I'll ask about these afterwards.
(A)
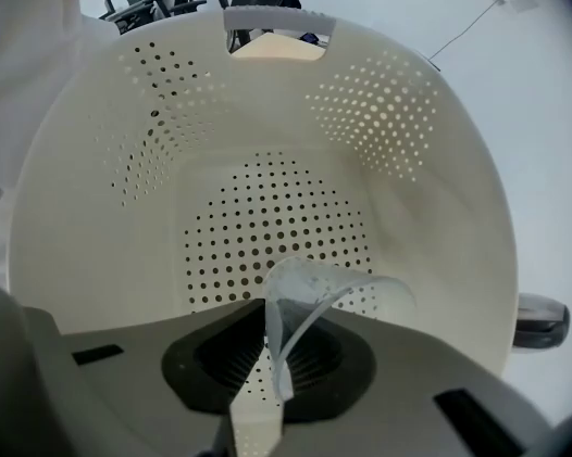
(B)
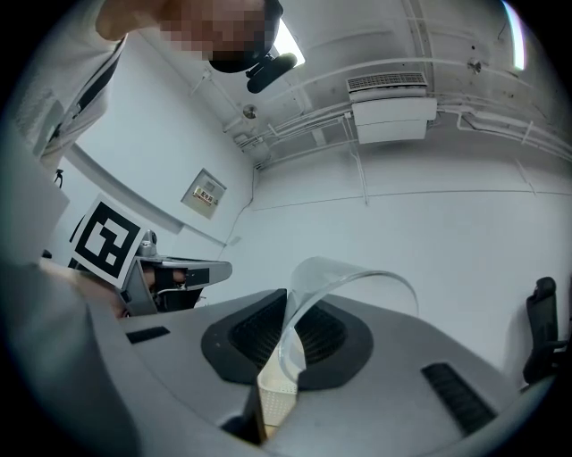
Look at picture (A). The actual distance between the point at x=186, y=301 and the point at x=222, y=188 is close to 0.132 meters.
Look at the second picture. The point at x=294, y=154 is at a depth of 2.051 meters.
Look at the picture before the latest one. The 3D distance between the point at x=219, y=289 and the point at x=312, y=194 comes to 0.148 meters.
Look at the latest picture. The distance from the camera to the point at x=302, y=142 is 2.081 meters.
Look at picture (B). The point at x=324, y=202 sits 1.533 meters from the camera.
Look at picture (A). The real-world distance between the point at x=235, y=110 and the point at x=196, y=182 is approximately 0.091 meters.
